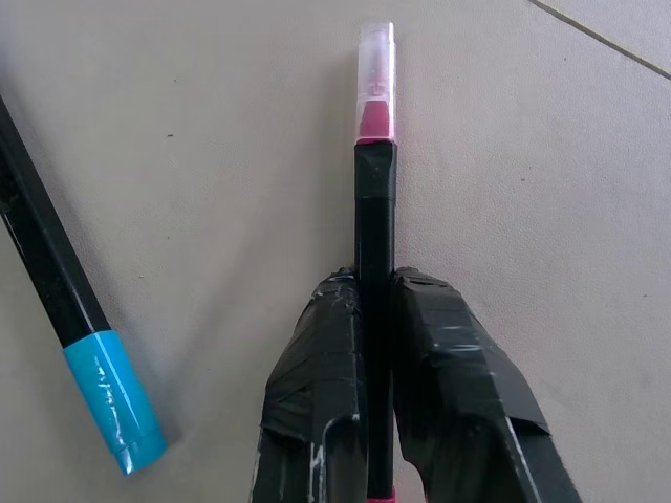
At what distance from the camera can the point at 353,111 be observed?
0.110 meters

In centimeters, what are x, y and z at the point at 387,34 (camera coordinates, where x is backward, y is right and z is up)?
(-10.2, 1.5, 5.5)

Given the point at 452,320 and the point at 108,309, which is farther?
the point at 108,309

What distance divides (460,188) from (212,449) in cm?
8.9

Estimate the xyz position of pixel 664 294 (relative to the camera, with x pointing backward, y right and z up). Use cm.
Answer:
(-10.0, 8.2, -1.0)

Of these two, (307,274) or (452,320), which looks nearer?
(452,320)

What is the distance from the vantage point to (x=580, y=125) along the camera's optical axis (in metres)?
0.109

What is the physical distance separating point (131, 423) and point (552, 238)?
110 mm

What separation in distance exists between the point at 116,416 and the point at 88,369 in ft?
0.041

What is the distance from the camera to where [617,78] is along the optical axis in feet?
0.369

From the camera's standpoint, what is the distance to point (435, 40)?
11.3 centimetres

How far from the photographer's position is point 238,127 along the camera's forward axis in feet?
0.368

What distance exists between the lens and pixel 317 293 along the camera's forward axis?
82 mm

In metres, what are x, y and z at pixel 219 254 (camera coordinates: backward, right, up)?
(-0.107, -0.028, 0.000)

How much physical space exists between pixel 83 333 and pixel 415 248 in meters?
0.082

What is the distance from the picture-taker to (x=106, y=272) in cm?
10.7

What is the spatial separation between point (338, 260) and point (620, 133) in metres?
0.083

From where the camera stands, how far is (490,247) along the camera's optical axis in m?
0.103

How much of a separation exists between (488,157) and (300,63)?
5.7 centimetres

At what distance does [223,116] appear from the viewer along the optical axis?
0.370 feet
